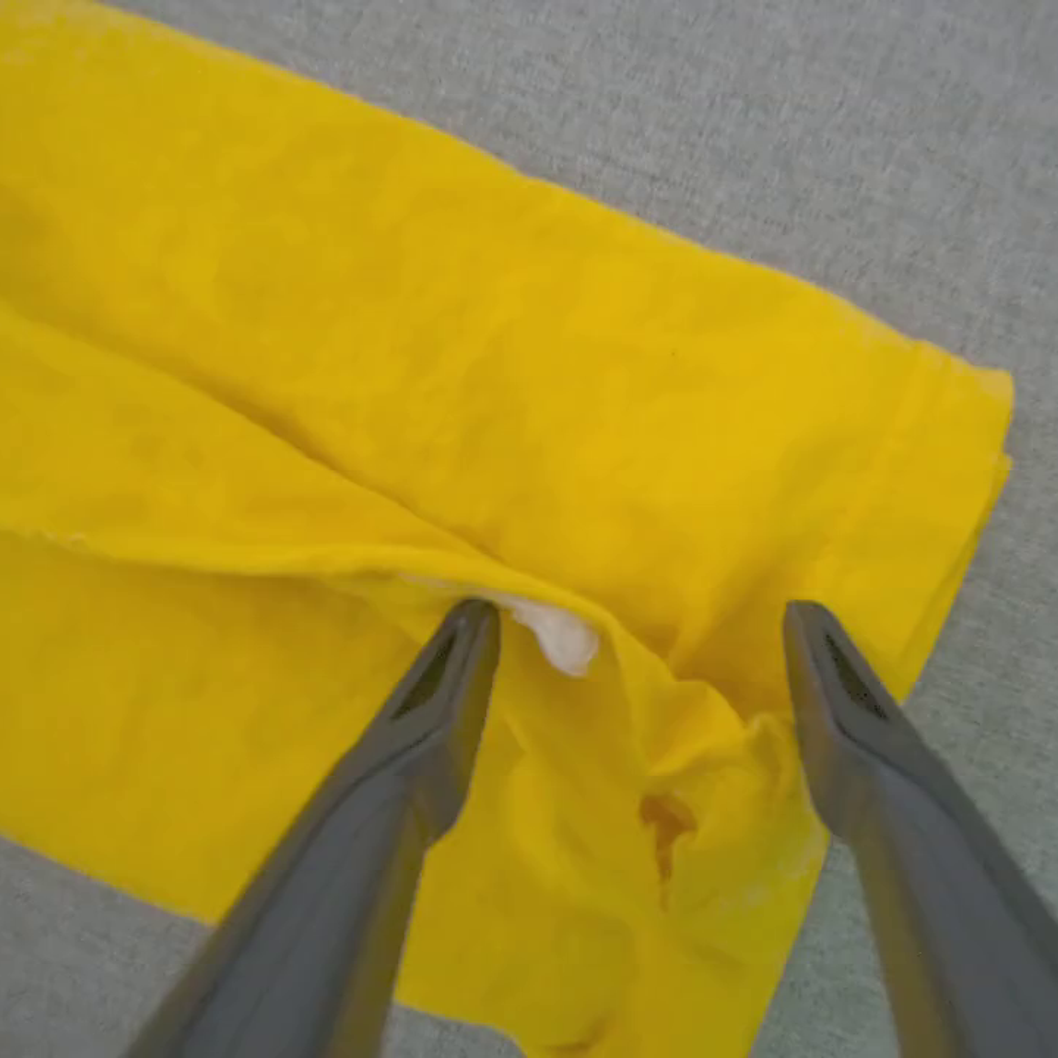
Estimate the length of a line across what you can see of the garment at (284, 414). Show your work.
Real size ≈ 13.5 cm
Edges: (94, 875), (406, 120)
Size in the image = √((406 - 94)² + (875 - 120)²) = 817 px
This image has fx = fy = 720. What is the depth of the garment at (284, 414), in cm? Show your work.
Depth = focal length × real size / size in the image = 720 × 13.5 / 817 = 11.9 cm
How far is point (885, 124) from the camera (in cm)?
13.6
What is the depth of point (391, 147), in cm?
12.0
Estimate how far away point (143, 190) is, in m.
0.119
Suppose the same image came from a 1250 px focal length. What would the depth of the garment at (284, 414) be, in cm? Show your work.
Depth = focal length × real size / size in the image = 1250 × 13.5 / 817 = 20.7 cm
